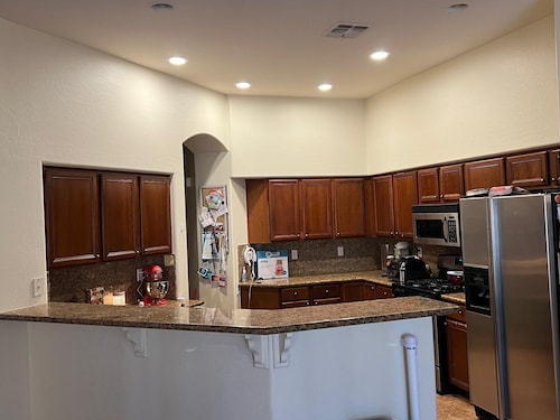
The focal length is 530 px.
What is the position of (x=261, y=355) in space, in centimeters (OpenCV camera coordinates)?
(-9, 74, 273)

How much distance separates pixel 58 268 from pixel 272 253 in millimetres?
2861

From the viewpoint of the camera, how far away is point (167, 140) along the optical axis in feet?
15.9

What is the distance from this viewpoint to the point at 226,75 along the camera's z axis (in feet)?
16.1

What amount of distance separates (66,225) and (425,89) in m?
3.45

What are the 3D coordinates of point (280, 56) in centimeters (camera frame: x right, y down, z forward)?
(1, -127, 438)

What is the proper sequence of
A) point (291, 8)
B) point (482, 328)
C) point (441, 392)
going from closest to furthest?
point (291, 8), point (482, 328), point (441, 392)

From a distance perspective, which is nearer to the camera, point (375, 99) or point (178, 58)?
point (178, 58)

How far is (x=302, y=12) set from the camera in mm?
3424

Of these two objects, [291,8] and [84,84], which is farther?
[84,84]

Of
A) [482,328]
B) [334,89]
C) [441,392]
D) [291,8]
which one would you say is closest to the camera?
[291,8]

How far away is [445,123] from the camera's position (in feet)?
15.9

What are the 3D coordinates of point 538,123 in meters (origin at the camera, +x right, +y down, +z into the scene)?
(1.86, -0.62, 3.80)

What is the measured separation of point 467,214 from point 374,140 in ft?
7.37

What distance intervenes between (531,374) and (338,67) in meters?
2.93

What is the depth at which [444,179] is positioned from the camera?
4.91m

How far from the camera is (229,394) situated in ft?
9.33

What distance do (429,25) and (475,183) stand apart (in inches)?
57.0

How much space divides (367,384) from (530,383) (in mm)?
1374

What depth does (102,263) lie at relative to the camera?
4484mm

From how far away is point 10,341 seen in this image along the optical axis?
133 inches

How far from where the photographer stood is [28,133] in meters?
3.51

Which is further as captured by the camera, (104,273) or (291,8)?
(104,273)
